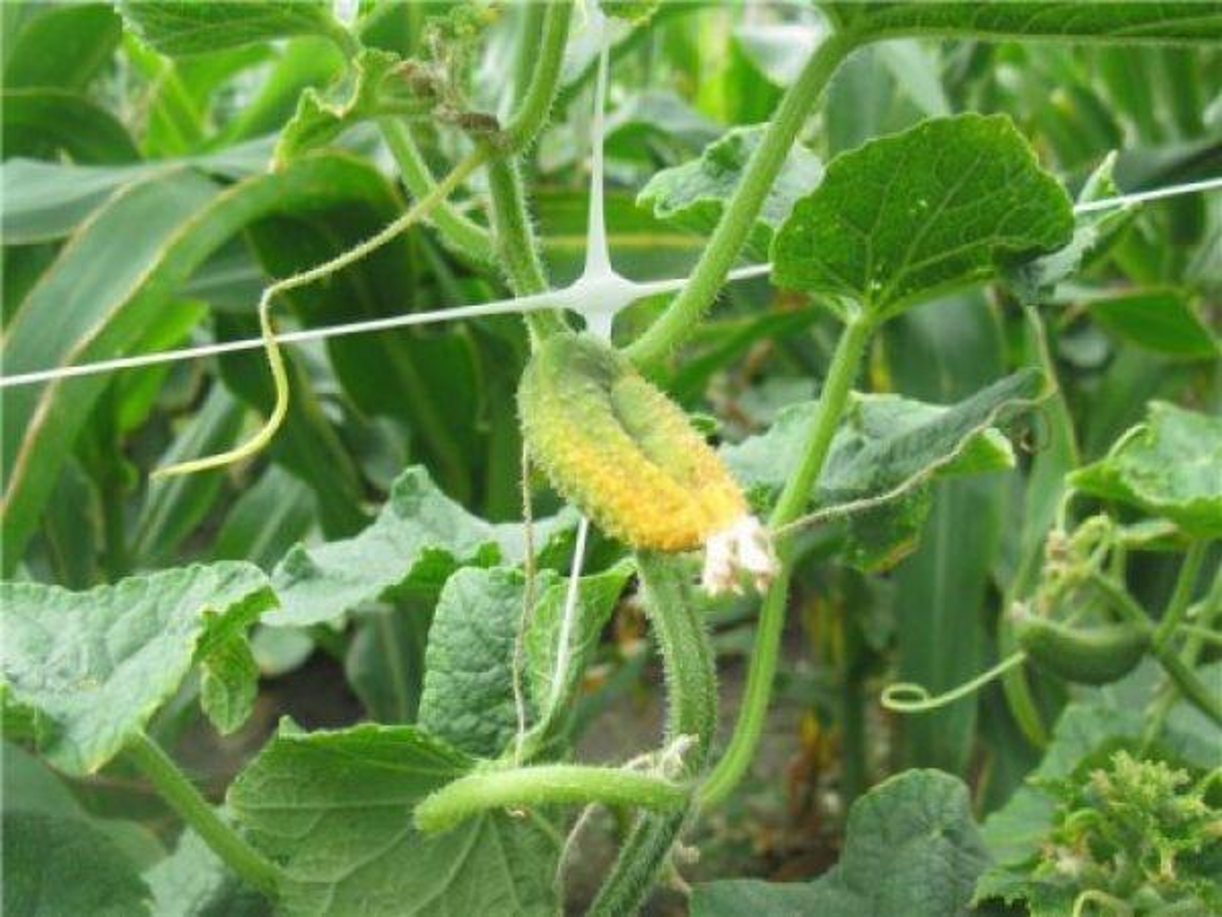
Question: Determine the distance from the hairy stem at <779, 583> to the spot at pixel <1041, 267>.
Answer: Around 94 mm.

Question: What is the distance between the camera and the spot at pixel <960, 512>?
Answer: 880 mm or so.

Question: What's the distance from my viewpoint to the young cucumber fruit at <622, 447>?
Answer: It's roughly 479 mm from the lens.

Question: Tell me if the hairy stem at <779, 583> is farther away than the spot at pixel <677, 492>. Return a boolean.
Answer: true

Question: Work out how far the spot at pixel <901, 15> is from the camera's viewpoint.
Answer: Roughly 502 mm from the viewpoint.

